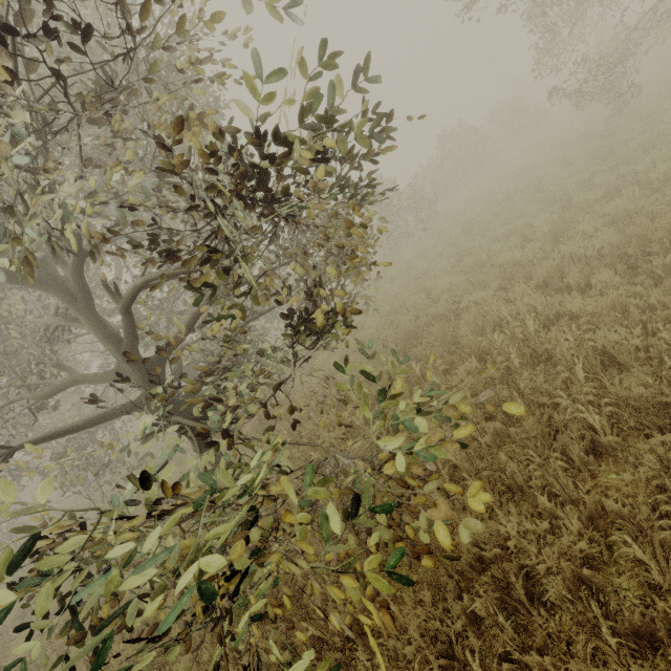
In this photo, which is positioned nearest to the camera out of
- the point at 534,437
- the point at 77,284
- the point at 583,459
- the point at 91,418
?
the point at 583,459

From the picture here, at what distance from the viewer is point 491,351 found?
5.43 meters

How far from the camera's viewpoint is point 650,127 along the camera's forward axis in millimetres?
8234

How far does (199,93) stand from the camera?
7.39 feet

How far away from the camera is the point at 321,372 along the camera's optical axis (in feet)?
29.5

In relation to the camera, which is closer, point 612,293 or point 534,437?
point 534,437

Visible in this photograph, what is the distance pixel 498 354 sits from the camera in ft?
16.9

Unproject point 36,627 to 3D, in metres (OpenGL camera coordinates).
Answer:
(-2.22, -2.17, -2.49)

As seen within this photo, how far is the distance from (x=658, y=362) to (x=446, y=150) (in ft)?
74.4

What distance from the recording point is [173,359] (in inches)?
150

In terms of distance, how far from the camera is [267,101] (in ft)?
6.30

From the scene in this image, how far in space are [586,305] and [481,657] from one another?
430 cm

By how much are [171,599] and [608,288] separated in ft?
26.2

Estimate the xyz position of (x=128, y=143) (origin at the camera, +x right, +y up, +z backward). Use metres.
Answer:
(-1.25, 1.16, -2.03)

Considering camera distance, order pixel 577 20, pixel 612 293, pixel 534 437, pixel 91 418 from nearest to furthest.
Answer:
pixel 534 437 < pixel 612 293 < pixel 91 418 < pixel 577 20

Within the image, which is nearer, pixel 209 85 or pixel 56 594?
pixel 56 594

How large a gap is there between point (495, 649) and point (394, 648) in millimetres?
921

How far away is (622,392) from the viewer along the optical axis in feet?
10.6

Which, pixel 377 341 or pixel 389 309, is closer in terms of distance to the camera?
pixel 377 341

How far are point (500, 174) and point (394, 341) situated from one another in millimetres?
13923

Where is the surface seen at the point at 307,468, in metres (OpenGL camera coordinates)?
(-0.14, -0.68, -1.72)

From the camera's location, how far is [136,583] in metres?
1.37

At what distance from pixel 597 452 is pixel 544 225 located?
639cm
